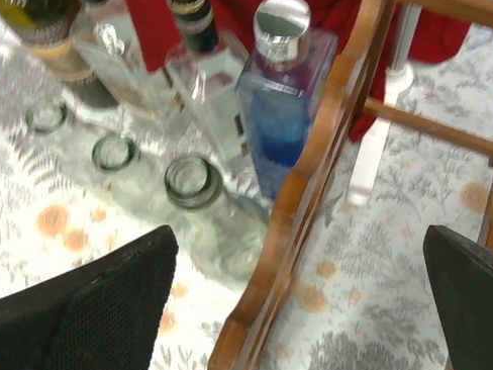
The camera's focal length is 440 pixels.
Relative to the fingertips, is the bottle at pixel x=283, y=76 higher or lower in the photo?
Higher
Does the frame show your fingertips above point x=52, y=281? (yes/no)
Yes
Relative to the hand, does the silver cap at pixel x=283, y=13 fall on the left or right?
Left
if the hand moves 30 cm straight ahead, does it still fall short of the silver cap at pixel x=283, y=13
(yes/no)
No
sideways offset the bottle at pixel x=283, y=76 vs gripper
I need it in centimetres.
Left 1.3 cm
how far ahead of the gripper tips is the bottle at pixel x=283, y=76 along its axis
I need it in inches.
6.0 in
